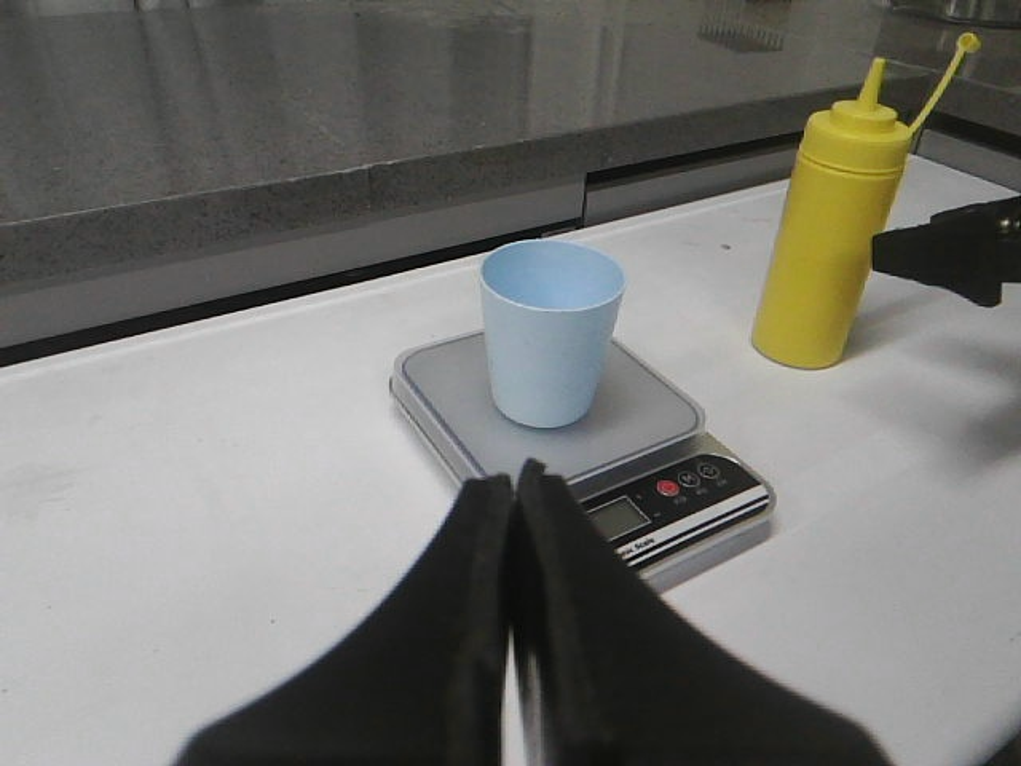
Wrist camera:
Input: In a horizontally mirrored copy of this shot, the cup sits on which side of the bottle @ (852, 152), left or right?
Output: right
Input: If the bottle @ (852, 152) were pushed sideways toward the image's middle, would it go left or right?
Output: left
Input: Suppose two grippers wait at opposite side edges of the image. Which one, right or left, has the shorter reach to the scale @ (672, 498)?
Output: right
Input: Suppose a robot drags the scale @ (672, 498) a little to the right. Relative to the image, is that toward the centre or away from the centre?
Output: away from the centre
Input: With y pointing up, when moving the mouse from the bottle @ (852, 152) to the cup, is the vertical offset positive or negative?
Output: negative
